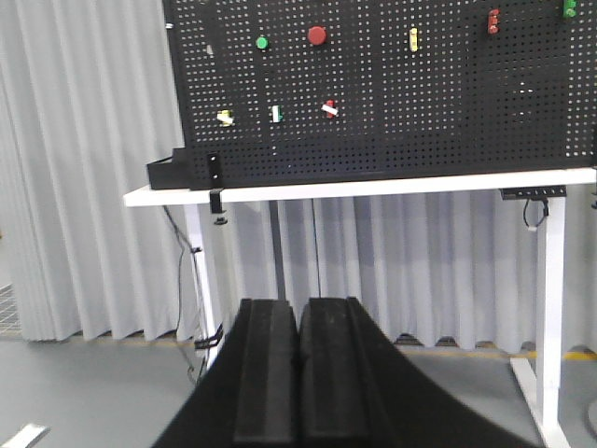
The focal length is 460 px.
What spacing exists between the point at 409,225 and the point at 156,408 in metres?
1.147

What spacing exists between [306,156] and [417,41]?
348 mm

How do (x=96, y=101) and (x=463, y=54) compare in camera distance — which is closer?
(x=463, y=54)

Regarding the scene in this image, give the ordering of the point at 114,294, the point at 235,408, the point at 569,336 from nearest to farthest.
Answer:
the point at 235,408 < the point at 569,336 < the point at 114,294

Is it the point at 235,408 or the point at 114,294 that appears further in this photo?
the point at 114,294

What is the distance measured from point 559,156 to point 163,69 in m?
1.459

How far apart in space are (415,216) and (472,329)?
52.2cm

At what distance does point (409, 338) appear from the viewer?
6.419 feet

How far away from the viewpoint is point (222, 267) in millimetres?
2028

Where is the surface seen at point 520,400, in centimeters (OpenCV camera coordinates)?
(75.5, 64.5, 157.7)

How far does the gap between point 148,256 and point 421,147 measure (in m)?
1.444

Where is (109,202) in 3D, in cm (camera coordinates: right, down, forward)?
(-82.7, -3.3, 206.9)

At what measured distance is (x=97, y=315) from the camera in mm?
2231

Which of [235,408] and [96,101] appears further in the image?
[96,101]

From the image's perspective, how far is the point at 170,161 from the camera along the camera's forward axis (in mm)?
1218

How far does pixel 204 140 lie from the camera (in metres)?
1.142

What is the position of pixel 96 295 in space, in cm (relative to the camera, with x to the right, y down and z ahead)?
(-94.5, 40.7, 221.5)

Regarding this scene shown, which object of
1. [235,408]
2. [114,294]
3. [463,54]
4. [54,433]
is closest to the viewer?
[235,408]

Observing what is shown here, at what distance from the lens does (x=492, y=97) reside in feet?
3.305

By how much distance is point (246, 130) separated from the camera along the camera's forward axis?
111.5cm

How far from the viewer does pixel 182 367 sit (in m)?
1.940

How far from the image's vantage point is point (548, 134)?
100.9 centimetres

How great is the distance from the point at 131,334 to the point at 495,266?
166.4cm
